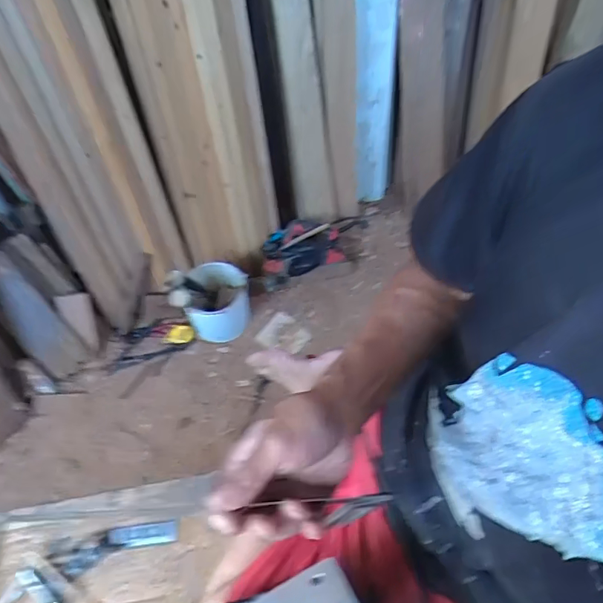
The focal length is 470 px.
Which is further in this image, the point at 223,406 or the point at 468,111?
the point at 468,111

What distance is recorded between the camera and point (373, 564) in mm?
517

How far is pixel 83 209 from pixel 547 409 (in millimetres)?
1237

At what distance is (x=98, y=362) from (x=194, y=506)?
86.7 cm

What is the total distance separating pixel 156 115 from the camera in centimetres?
113.7

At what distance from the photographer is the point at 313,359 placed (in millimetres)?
750

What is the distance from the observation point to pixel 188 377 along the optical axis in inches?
55.92

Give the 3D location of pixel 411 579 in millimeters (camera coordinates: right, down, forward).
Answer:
(117, 295, 502)

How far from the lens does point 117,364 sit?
1435 millimetres

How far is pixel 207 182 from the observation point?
4.487 ft

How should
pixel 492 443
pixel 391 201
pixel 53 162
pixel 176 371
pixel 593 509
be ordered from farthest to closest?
pixel 391 201 → pixel 176 371 → pixel 53 162 → pixel 492 443 → pixel 593 509

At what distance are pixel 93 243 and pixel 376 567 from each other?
1.146 metres

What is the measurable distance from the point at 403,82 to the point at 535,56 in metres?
0.408

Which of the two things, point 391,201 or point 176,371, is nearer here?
point 176,371

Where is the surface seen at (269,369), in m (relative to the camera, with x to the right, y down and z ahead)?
(-0.057, 0.120, 0.834)

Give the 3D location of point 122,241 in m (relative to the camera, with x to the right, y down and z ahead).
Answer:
(-0.513, -0.172, 1.361)

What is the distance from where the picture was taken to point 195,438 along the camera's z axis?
1.342m

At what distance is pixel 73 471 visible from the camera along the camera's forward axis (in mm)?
1264

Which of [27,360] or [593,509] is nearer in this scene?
[593,509]

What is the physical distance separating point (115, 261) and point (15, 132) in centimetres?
42.9

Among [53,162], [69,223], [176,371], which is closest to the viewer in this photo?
[53,162]

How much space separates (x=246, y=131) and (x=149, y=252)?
460mm

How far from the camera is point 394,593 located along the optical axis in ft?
1.632
